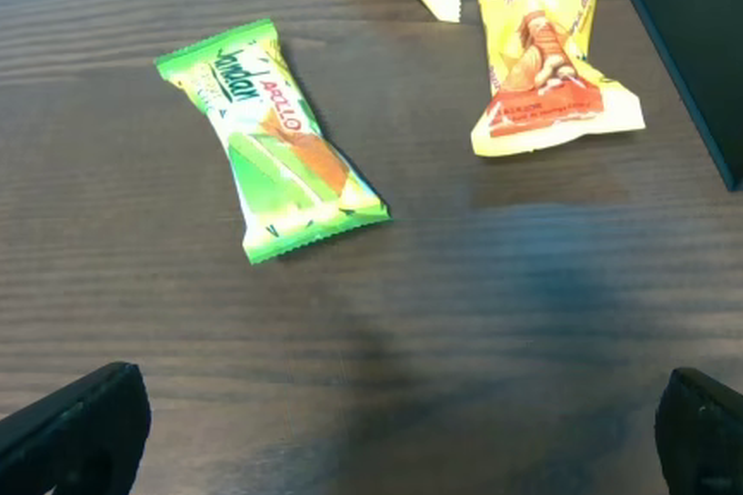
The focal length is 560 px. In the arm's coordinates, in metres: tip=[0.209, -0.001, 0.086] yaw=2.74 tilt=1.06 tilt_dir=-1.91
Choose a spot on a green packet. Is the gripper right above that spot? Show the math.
Green packet: pixel (308, 198)
Where the gripper would land: (430, 482)
Gap right in the image ≈ -0.042 m
Gap up in the image ≈ 0.094 m
Image right, in the arm's axes = (cos(yaw), sin(yaw)) = (cos(2.74), sin(2.74)) = (-0.920, 0.391)
Image up, in the arm's axes = (-sin(yaw), cos(yaw)) = (-0.391, -0.920)
Move = gap right × image right + gap up × image up = -0.042 × (-0.920, 0.391) + 0.094 × (-0.391, -0.920) = (0.002, -0.103) m
New position = tip + move = (0.209, -0.001) + (0.002, -0.103) = (0.211, -0.104) m
Length of the move = √(0.002² + (-0.103)²) = 0.103 m
Lined up (within 0.02 m)? 0.103 ≥ 0.02, so no
